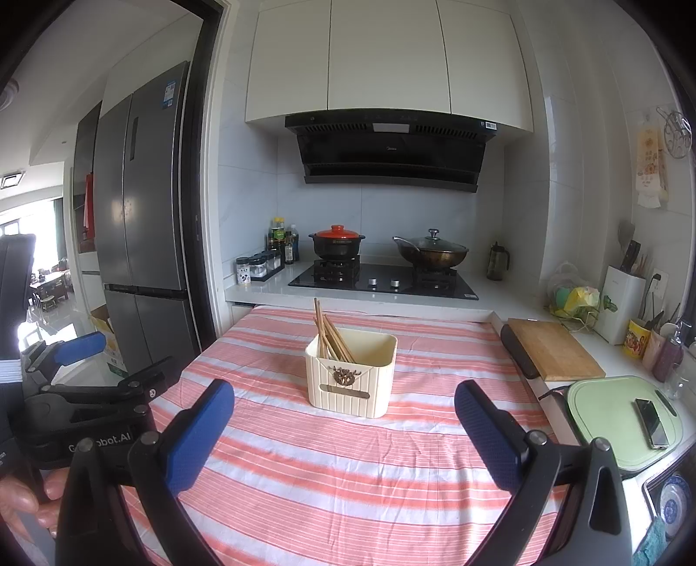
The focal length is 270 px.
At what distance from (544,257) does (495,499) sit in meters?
0.895

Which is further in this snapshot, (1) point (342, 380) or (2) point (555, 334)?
(2) point (555, 334)

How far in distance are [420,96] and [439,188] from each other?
54.1 centimetres

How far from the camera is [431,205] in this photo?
1.287m

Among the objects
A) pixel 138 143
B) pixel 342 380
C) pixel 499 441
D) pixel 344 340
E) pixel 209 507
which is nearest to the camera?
pixel 499 441

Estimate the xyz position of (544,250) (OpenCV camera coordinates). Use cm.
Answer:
(77.3, -19.3, 79.9)

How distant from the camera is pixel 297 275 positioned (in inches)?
46.85

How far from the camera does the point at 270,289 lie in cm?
100.8

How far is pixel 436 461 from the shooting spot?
1.213 ft

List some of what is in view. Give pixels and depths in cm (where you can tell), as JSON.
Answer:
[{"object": "phone", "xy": [651, 422]}, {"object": "green board", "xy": [614, 418]}, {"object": "hob", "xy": [383, 277]}, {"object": "cream ribbed utensil box", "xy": [351, 377], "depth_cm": 45.3}, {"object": "wok", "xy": [431, 255], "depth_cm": 99.9}, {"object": "red-lidded pot", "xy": [337, 244], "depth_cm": 111.3}]

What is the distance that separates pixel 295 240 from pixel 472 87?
1.173 meters

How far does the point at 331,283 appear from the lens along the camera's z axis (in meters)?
1.088

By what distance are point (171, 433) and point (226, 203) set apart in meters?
1.065

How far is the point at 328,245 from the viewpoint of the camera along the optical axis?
1122 millimetres

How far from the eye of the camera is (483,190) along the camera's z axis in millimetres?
1196

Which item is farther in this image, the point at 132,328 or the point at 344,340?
the point at 132,328

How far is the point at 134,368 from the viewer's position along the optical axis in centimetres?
130.6

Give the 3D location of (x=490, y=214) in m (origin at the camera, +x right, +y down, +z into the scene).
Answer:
(0.794, -0.465, 1.230)
